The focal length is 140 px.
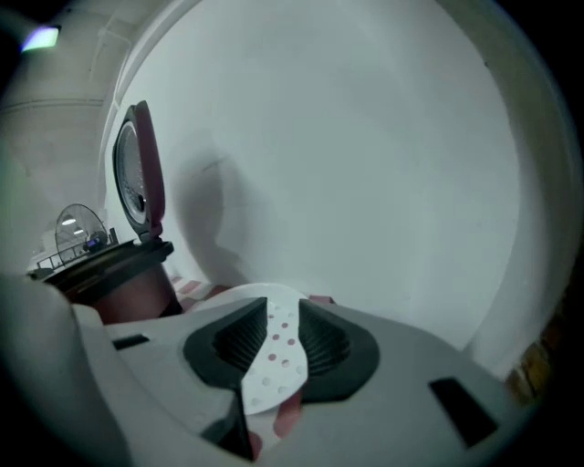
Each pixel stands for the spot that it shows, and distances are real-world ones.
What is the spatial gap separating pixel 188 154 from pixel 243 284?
365 millimetres

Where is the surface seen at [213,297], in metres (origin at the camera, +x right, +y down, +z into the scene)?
(-0.150, 0.133, 0.253)

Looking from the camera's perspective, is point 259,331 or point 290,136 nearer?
point 259,331

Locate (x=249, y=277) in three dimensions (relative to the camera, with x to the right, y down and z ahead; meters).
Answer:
(-0.091, 0.108, 0.326)

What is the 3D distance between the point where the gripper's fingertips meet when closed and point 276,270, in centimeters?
18.7

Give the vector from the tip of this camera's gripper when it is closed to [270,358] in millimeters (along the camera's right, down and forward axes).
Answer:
(-16, 128, 52)

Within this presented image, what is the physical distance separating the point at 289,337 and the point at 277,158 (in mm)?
295

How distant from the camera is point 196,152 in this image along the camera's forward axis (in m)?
0.268

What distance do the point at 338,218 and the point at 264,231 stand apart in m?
0.143

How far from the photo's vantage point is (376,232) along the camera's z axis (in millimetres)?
200

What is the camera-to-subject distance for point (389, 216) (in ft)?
0.612

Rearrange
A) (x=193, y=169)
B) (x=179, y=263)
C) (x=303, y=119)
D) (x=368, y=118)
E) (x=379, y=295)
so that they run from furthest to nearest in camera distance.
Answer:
1. (x=179, y=263)
2. (x=193, y=169)
3. (x=379, y=295)
4. (x=303, y=119)
5. (x=368, y=118)

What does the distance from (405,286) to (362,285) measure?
0.086 meters

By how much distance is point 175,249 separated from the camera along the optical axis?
0.410 m

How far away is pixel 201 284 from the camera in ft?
1.315

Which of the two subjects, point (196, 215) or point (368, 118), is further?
point (196, 215)

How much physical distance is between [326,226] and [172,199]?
1.428 ft

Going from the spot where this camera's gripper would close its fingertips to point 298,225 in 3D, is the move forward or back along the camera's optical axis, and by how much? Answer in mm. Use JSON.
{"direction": "forward", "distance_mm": 137}

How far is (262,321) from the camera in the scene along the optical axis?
9.9 centimetres

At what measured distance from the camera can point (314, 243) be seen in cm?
24.3

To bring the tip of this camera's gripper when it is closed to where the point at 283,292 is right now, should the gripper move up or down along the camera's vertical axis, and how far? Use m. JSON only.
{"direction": "down", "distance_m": 0.060}

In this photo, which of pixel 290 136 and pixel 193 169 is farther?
pixel 193 169

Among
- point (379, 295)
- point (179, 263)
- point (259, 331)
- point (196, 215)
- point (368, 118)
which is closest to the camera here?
point (259, 331)

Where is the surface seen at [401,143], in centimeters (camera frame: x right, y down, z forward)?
(17.0, -13.4, 14.7)

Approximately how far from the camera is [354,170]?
18.5 cm

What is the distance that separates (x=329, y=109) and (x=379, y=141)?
9.0cm

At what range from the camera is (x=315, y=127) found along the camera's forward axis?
183 mm
